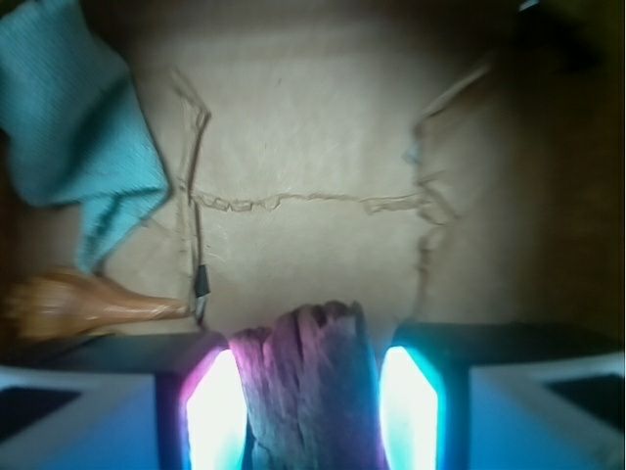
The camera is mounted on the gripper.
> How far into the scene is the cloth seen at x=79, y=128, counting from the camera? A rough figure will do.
approximately 11 centimeters
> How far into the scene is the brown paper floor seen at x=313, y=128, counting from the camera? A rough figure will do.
approximately 14 centimeters
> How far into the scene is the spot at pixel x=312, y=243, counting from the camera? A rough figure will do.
approximately 14 centimeters
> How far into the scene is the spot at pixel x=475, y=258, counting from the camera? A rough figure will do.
approximately 14 centimeters
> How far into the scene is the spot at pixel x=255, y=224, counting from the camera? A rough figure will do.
approximately 14 centimeters
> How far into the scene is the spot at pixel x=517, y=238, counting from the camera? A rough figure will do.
approximately 14 centimeters
